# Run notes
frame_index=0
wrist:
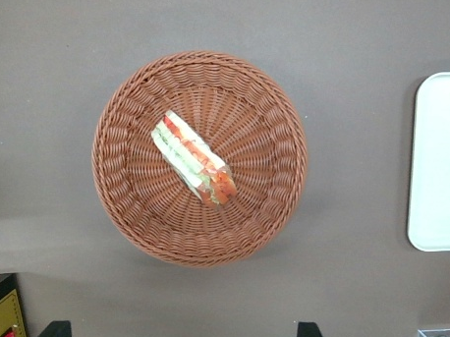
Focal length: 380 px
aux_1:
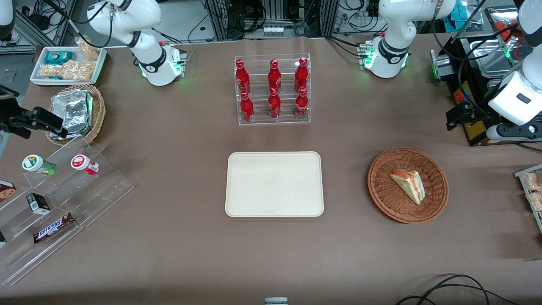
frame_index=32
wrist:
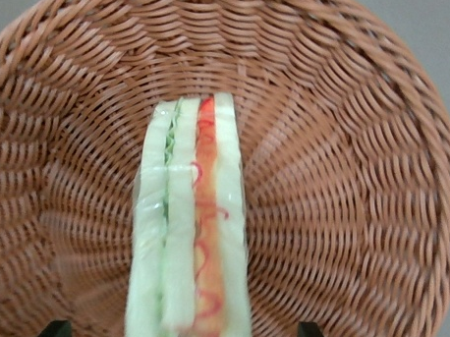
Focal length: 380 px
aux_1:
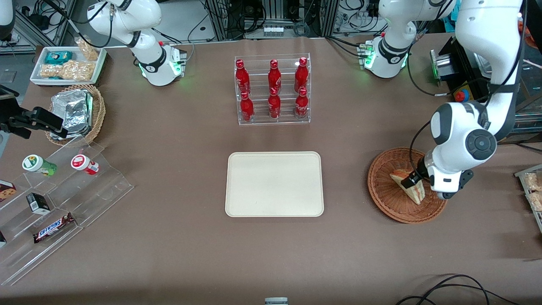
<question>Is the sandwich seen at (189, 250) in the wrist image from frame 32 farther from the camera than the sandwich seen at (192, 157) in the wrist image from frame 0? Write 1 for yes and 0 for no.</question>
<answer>0</answer>
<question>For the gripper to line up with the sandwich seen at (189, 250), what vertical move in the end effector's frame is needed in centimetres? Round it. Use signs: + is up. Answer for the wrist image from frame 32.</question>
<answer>4</answer>
